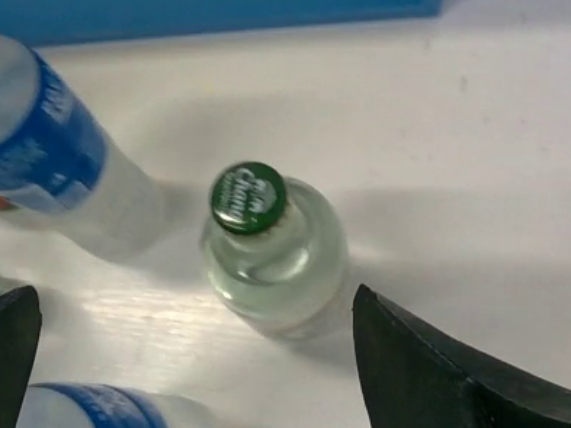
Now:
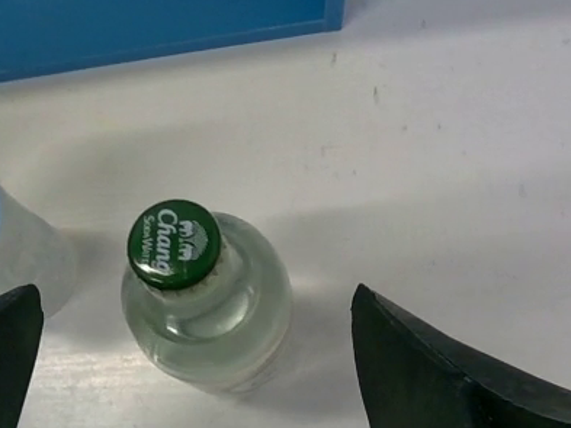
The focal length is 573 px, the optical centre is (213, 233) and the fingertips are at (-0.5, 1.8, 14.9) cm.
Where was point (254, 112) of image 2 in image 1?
[344, 89]
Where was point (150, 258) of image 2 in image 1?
[227, 207]
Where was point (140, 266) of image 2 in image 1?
[218, 213]
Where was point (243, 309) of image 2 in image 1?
[301, 263]
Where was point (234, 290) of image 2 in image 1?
[295, 245]
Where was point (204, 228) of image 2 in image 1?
[274, 188]
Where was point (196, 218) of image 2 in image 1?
[269, 178]
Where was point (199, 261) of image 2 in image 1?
[267, 215]
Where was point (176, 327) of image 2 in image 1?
[245, 271]
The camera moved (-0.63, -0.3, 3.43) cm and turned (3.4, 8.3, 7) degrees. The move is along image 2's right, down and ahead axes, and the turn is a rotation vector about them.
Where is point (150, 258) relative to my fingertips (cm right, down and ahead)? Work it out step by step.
In image 1: (227, 207)
Lens distortion: small
Without the rotation = (227, 207) rotated by (-3.4, -8.3, -7) degrees = (143, 245)
Disparity in y = 245 - 258 = -13 px
Pixels from centre = 245 - 233 = 12 px
Depth = (focal length * move down - pixels from centre * move ahead) / disparity = (573 * (-0.3) - 12 * 3.43) / (-13) = (-171.9 - 41.16) / (-13) = -213.06 / (-13) = 16.4 cm
Right of the camera = (x - centre x) * depth / focal length = (150 - 213) * 16.4 / 573 = -1.8 cm
Down from the camera = (y - centre y) * depth / focal length = (258 - 233) * 16.4 / 573 = 0.7 cm
From the fingertips = (right, down, depth) - fingertips = (-1.8, 0.7, 16.4) - (-0.5, 1.8, 14.9) = (-1.3, -1.1, 1.5) cm
If I closed now, would that point be between the fingertips? no
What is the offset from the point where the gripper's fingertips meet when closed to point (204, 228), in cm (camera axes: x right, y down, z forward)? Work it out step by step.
In image 1: (274, 188)
Lens distortion: small
Without the rotation = (274, 188) rotated by (-3.4, -8.3, -7) degrees = (187, 220)
Disparity in x = 187 - 204 = -17 px
Pixels from centre = 187 - 213 = -26 px
Depth = (focal length * move right - pixels from centre * move ahead) / disparity = (573 * (-0.63) - (-26) * 3.43) / (-17) = (-360.99 - (-89.18)) / (-17) = -271.81 / (-17) = 16.0 cm
Right of the camera = (x - centre x) * depth / focal length = (204 - 213) * 16.0 / 573 = -0.3 cm
Down from the camera = (y - centre y) * depth / focal length = (228 - 233) * 16.0 / 573 = -0.1 cm
From the fingertips = (right, down, depth) - fingertips = (-0.3, -0.1, 16.0) - (-0.5, 1.8, 14.9) = (0.2, -1.9, 1.1) cm
If I closed now, would that point be between the fingertips? no
